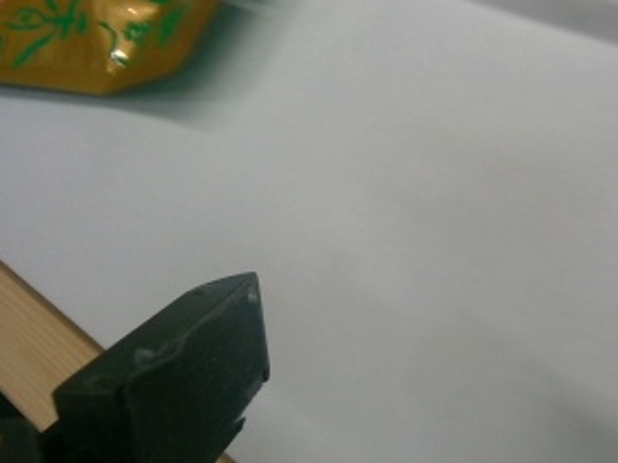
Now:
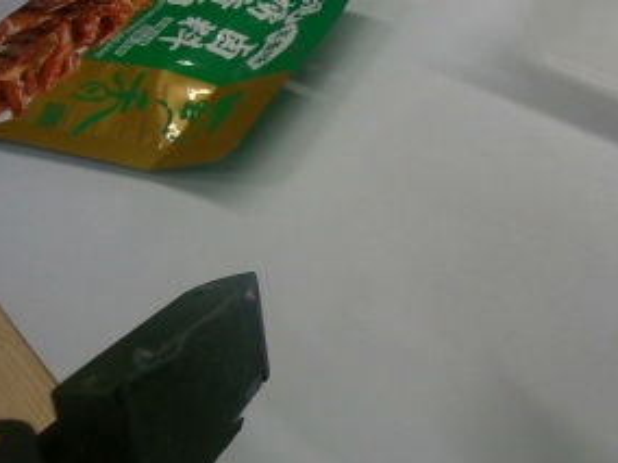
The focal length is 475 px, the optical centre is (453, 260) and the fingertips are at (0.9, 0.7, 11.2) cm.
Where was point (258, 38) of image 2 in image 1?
out of view
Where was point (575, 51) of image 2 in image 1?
out of view
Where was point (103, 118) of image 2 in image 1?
[43, 46]
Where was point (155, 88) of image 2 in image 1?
[93, 9]
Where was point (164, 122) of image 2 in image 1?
[109, 45]
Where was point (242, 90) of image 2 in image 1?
[184, 5]
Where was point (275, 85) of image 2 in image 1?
[213, 1]
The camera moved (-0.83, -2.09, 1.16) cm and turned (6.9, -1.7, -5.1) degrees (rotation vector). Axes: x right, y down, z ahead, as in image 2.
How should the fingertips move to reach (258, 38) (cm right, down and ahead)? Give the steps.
Same point in image 1: out of view, so can't triangulate
Depth ≈ 25.3 cm
Right of the camera = (x − centre x) × depth / focal length = (258 − 453) × 25.3 / 475 = -10.4 cm
Down from the camera = (y − centre y) × depth / focal length = (38 − 260) × 25.3 / 475 = -11.8 cm
Offset = (right, down, depth) − fingertips = (-10.4, -11.8, 25.3) − (0.9, 0.7, 11.2) = (-11.3, -12.5, 14.1) cm
Between the fingers? no
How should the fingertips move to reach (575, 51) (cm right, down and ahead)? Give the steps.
Same point in image 1: out of view, so can't triangulate
Depth ≈ 23.5 cm
Right of the camera = (x − centre x) × depth / focal length = (575 − 453) × 23.5 / 475 = 6.0 cm
Down from the camera = (y − centre y) × depth / focal length = (51 − 260) × 23.5 / 475 = -10.3 cm
Offset = (right, down, depth) − fingertips = (6.0, -10.3, 23.5) − (0.9, 0.7, 11.2) = (5.1, -11.0, 12.3) cm
Between the fingers? no
